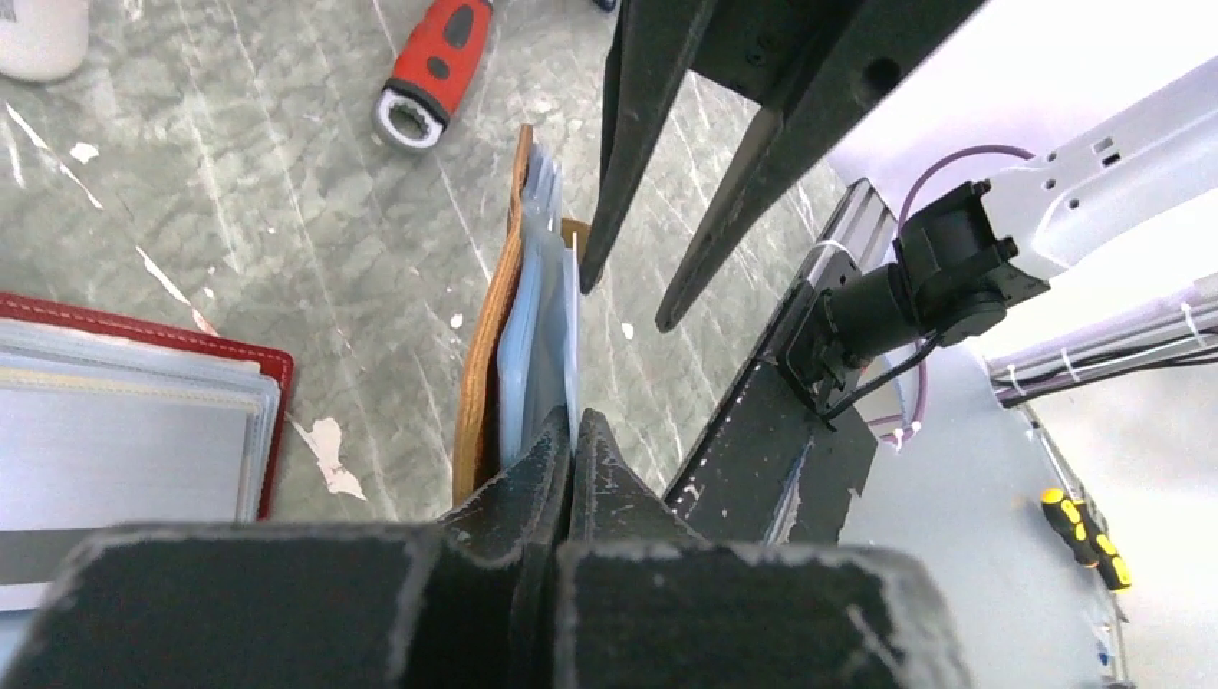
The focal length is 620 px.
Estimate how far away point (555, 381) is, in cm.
12.9
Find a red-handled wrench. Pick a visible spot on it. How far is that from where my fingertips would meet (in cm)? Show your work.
Where the fingertips would meet: at (581, 421), depth ≈ 14.9 cm
Red-handled wrench: at (441, 53), depth ≈ 31.9 cm
Forward = object depth − fingertip depth = 31.9 − 14.9 = 17.0 cm
Right of the fingertips ≈ -8.0 cm
Down from the fingertips ≈ -17.0 cm
Straight-line distance = √(forward² + right² + down²) = √(17.0² + (-8.0)² + (-17.0)²) = 25.3 cm
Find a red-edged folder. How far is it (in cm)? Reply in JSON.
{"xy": [32, 309], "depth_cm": 17.9}
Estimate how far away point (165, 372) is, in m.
0.187
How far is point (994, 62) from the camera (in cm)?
59.9
